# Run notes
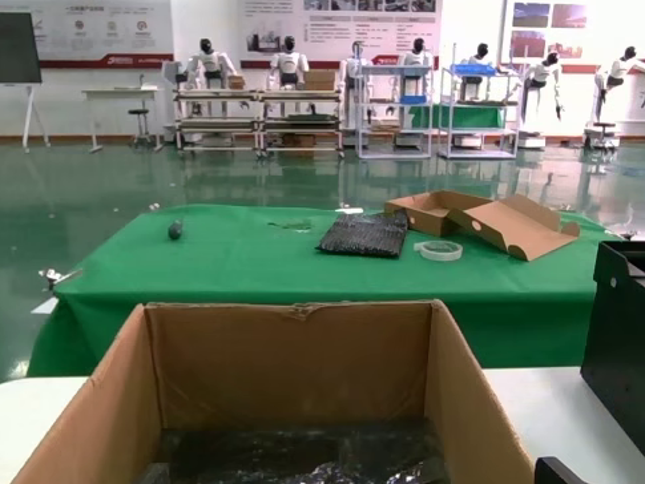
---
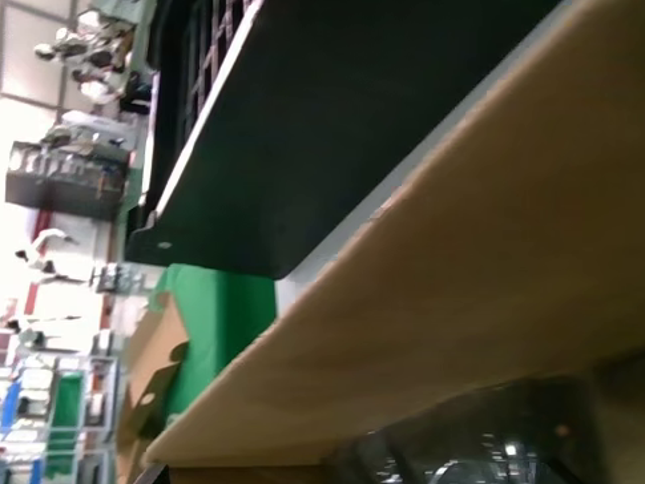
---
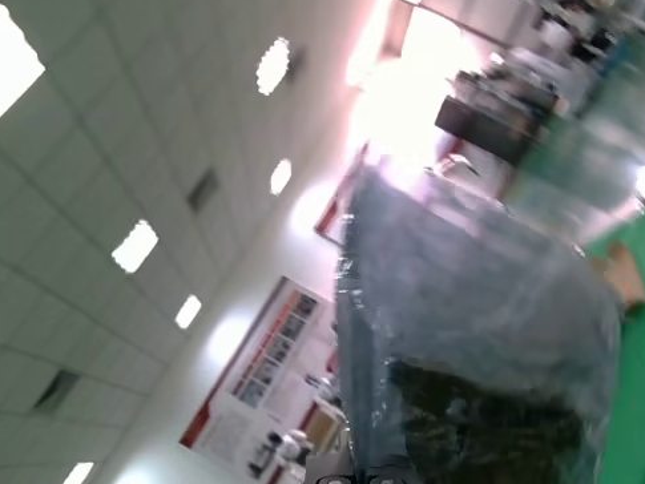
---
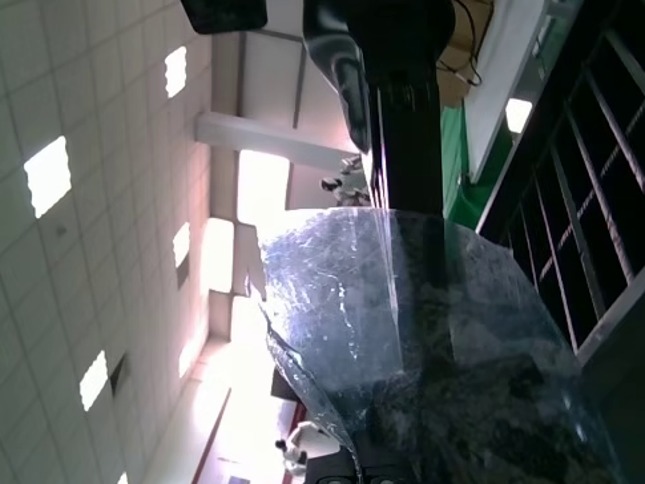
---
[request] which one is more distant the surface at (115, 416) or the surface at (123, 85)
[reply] The surface at (115, 416) is further.
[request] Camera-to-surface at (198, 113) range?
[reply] I'd estimate 7.92 meters.
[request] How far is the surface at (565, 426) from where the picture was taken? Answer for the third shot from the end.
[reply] 0.22 meters or so.
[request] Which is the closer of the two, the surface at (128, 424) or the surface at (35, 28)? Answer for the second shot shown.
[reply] That would be the surface at (128, 424).
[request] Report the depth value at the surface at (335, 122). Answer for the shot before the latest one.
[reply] The surface at (335, 122) sits about 9.67 meters away.
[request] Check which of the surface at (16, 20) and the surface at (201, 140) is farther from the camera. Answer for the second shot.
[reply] The surface at (16, 20), by depth.
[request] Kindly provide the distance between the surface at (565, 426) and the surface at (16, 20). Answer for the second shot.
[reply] Close to 6.58 meters.
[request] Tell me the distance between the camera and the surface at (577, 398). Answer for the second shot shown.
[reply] About 0.22 meters.
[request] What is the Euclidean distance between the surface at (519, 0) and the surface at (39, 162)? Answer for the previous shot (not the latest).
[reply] Just about 7.48 meters.
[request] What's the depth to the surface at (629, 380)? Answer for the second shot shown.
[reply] 0.21 meters or so.
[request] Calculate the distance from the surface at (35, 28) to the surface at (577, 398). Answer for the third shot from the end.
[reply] roughly 6.56 meters
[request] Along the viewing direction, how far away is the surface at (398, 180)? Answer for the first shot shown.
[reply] I'd say 5.99 meters.
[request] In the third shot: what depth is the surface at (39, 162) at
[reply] 3.79 meters.
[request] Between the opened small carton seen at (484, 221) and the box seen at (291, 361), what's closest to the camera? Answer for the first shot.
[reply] It looks like the box is nearer.
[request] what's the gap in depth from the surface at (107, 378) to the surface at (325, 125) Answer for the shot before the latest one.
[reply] 2.99 meters more distance.
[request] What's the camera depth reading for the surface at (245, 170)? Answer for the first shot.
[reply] 6.32 meters or so.
